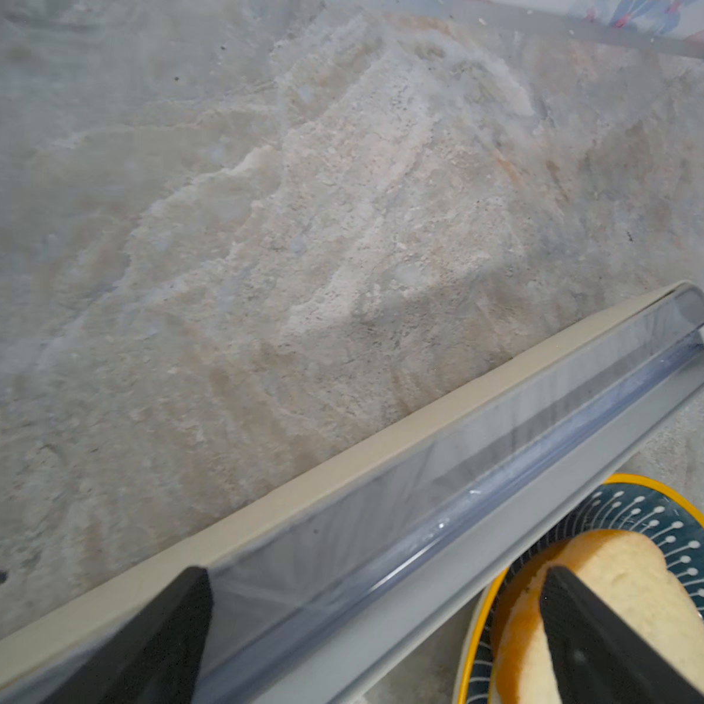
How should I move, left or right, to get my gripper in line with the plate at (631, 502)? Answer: right
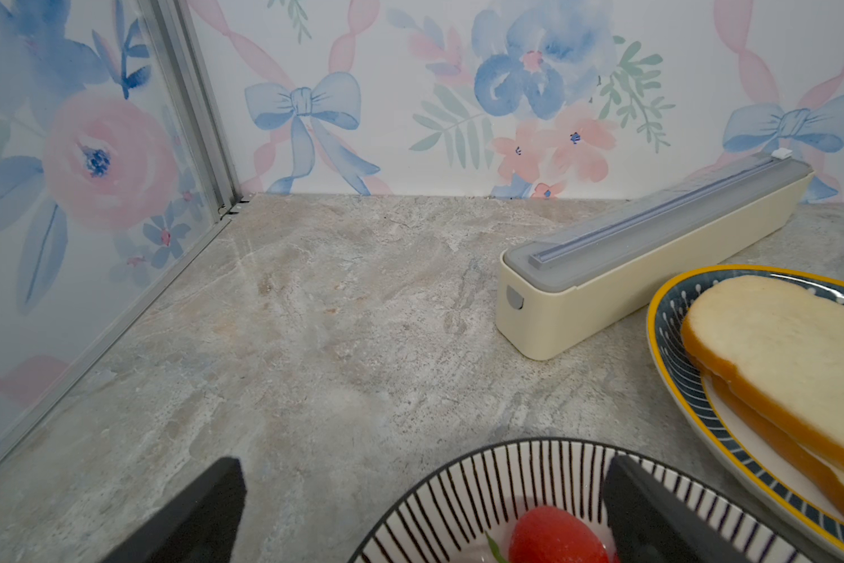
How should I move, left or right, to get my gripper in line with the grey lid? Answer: right
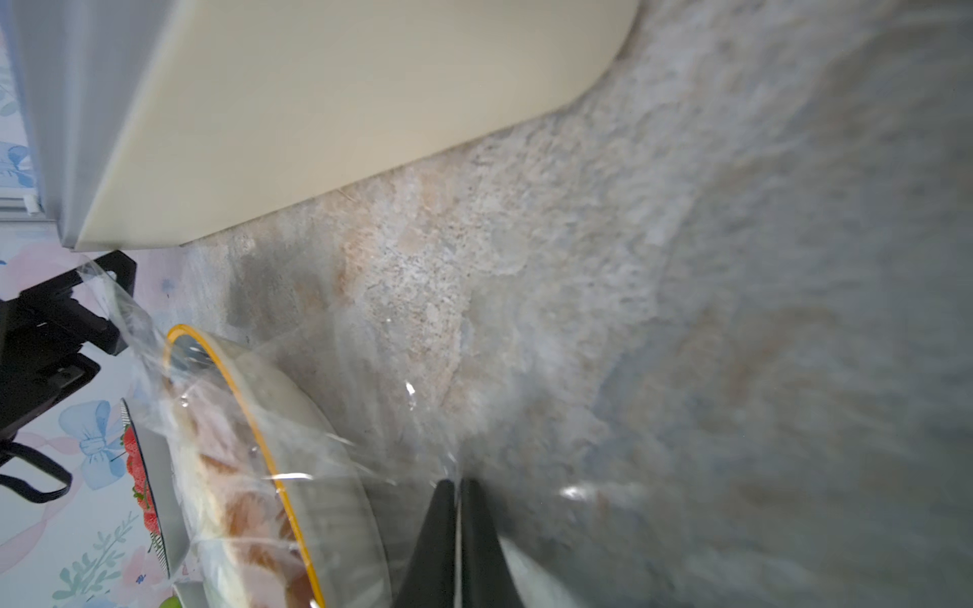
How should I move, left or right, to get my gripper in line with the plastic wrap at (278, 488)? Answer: left
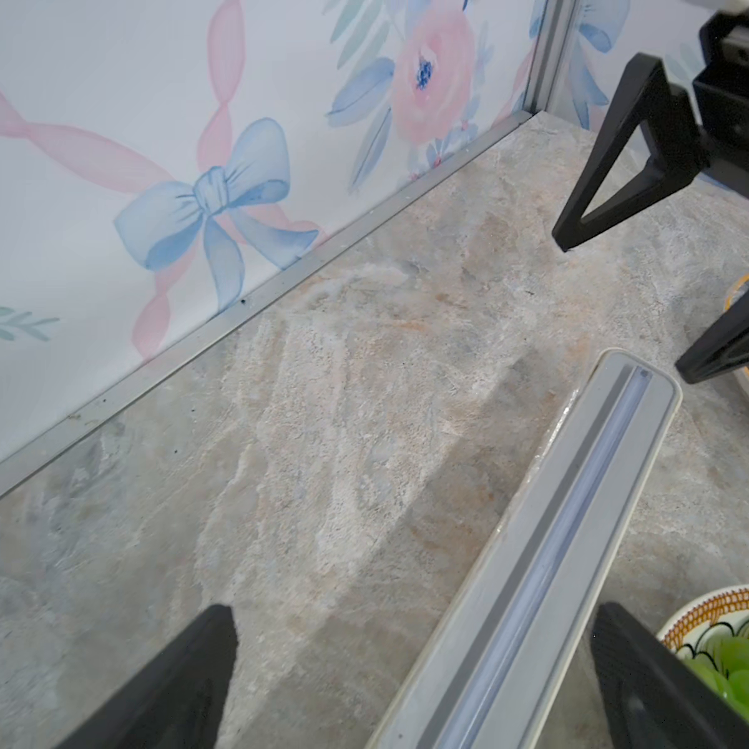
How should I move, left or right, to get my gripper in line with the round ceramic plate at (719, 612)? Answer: right
